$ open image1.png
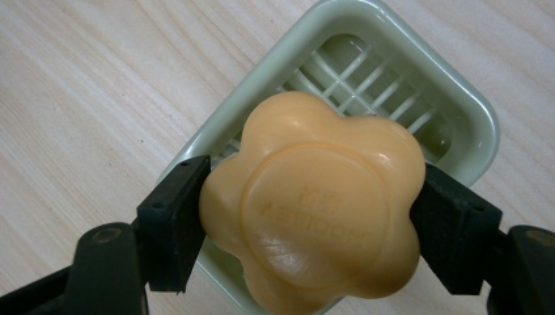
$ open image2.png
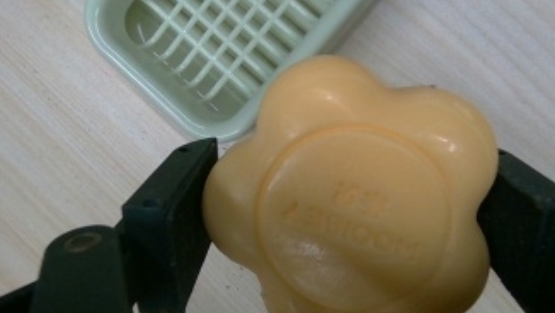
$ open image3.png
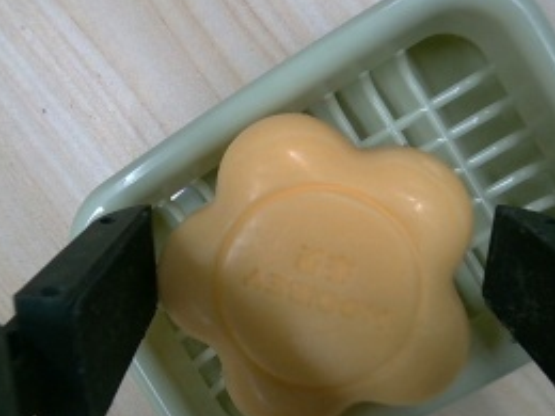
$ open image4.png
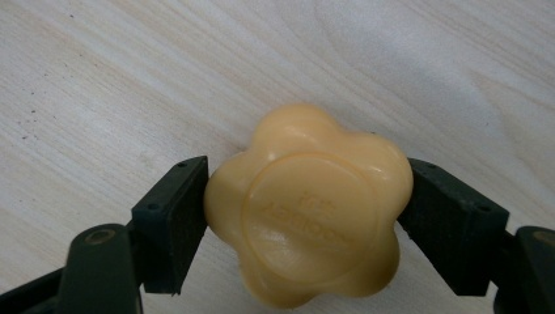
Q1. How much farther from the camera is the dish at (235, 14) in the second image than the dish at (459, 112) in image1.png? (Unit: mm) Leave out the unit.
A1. 52

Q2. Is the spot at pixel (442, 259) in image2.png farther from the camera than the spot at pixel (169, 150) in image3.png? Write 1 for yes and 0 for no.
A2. 0

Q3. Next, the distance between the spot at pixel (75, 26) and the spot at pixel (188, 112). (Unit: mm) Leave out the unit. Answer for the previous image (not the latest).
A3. 43

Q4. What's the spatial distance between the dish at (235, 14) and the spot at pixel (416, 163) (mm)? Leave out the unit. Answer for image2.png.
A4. 114

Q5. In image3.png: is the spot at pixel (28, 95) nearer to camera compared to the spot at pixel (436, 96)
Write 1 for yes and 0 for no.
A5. 0

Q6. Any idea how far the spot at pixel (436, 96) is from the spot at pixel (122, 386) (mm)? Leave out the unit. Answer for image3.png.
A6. 128

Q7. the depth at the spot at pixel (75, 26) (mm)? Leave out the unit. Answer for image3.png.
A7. 139

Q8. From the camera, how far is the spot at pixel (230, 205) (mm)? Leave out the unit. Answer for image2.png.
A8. 78

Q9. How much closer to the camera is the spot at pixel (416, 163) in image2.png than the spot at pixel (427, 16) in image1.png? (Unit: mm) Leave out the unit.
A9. 57

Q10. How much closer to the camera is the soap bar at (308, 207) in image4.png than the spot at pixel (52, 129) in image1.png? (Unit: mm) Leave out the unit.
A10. 86

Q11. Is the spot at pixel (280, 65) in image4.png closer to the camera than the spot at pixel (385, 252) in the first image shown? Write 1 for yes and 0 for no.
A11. 0

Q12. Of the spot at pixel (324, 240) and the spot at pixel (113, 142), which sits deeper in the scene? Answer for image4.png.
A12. spot at pixel (113, 142)

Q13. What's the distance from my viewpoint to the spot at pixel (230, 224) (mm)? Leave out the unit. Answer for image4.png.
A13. 76

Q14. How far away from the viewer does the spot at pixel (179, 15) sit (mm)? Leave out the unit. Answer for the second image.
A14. 161

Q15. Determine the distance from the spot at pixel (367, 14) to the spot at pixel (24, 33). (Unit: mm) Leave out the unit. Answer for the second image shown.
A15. 169

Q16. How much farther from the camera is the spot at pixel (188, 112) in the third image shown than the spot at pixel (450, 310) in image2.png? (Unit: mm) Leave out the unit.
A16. 65

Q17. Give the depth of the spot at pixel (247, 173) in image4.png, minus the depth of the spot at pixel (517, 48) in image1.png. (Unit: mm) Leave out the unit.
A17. -46

